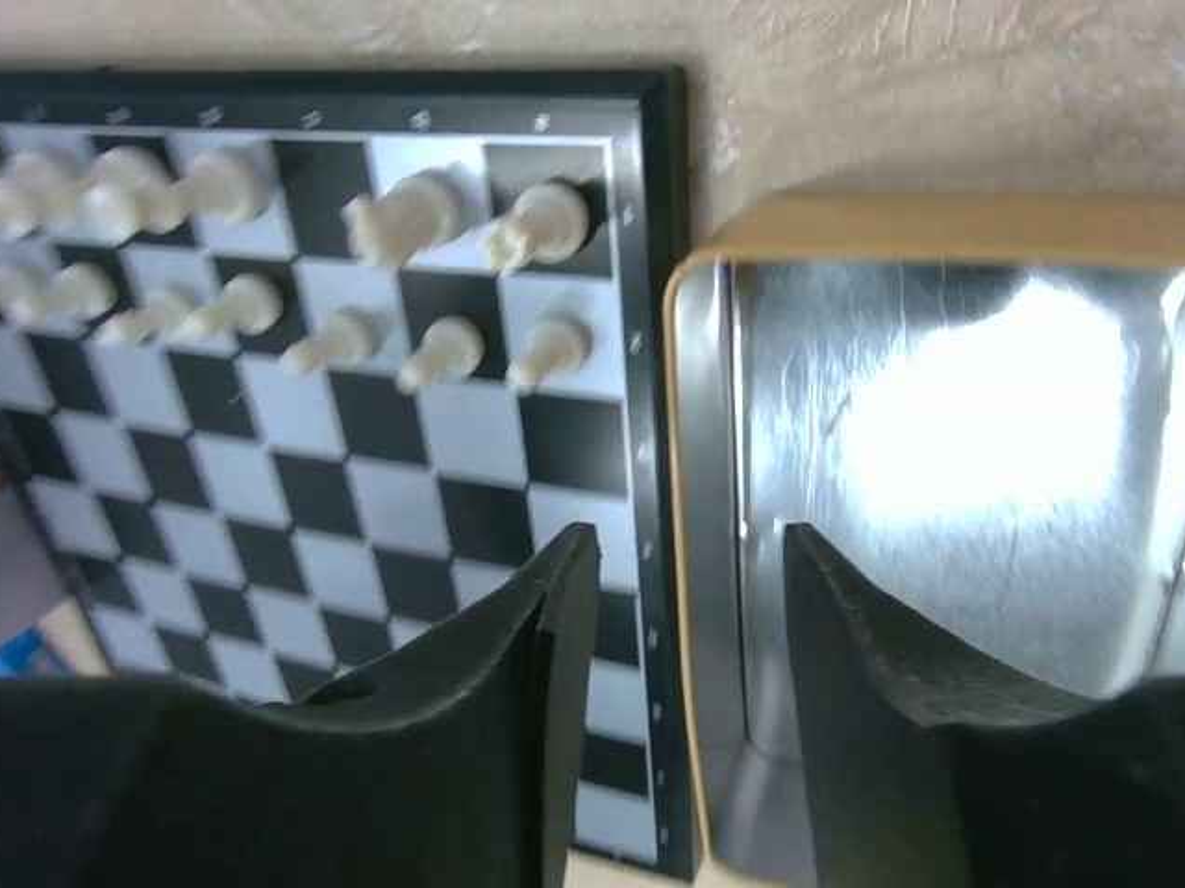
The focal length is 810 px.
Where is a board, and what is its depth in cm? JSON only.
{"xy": [282, 513], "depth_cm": 27.1}
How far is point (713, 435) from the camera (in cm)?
21.6
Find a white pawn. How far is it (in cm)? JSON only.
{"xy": [450, 350], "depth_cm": 21.0}
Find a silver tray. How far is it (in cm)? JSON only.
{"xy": [1028, 426], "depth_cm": 19.6}
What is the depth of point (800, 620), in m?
0.12
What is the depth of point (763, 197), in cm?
19.0
